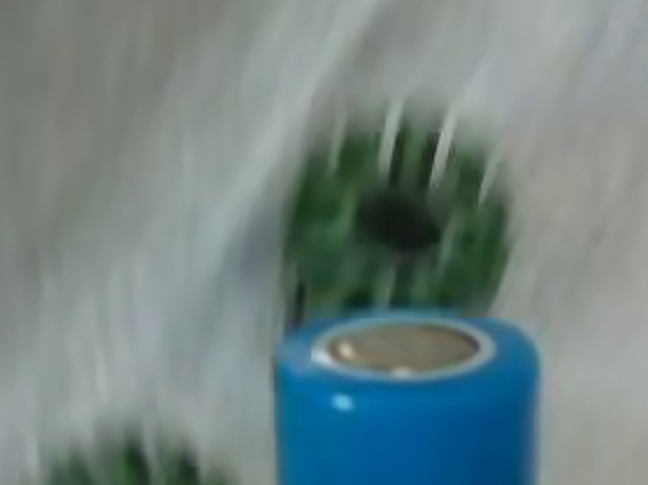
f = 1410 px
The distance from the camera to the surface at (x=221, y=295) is 26.3 centimeters.
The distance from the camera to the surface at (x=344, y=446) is 7.5 centimeters.
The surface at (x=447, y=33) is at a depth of 27.8 centimeters.
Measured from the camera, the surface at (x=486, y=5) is 28.0 centimeters away.
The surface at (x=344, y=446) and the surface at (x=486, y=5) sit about 21.5 centimeters from each other.
